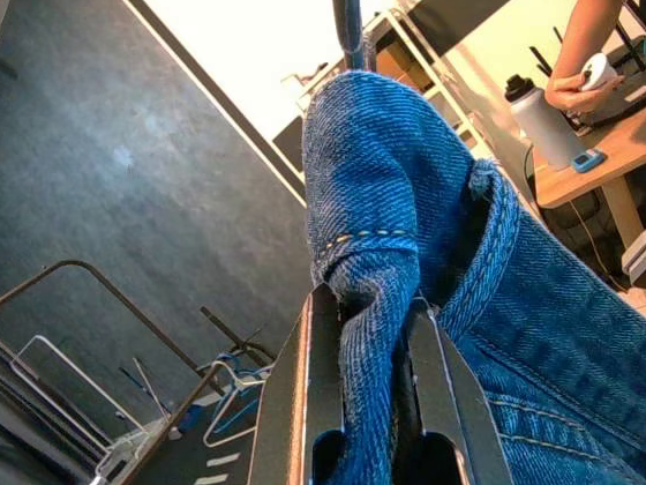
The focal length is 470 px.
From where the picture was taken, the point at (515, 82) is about one hundred three centimetres away.
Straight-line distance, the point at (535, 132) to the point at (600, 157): fourteen centimetres.
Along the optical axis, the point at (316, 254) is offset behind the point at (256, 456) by three centimetres.
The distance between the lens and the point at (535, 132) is one hundred four centimetres.
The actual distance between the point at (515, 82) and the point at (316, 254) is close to one hundred nine centimetres.
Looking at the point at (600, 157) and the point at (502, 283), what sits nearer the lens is the point at (502, 283).
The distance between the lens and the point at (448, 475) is six centimetres.
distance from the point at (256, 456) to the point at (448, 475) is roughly three centimetres
